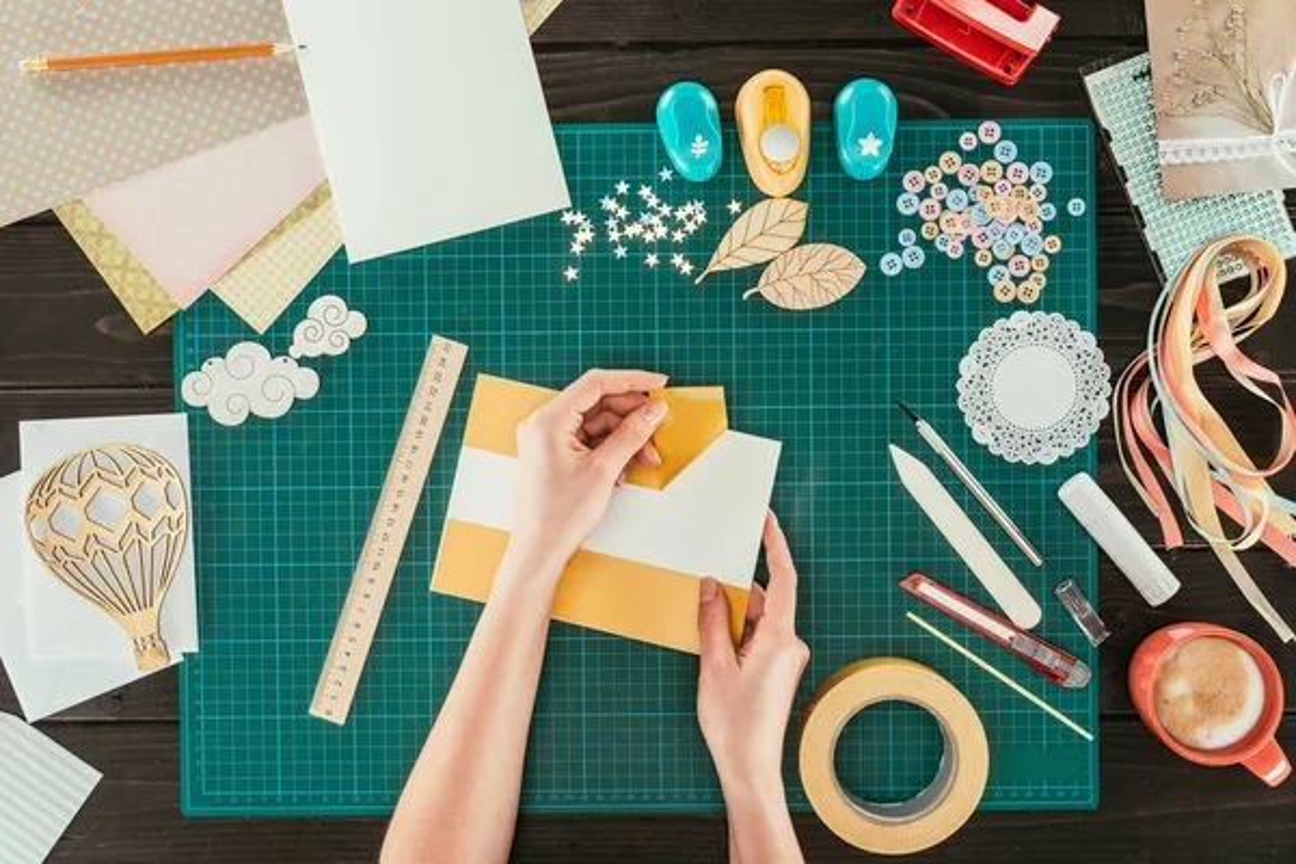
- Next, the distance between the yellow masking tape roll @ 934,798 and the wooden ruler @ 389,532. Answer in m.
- They're about 0.392 metres apart.
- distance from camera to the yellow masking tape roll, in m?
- About 0.815 metres.
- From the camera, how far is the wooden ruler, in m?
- It's about 0.831 metres away.
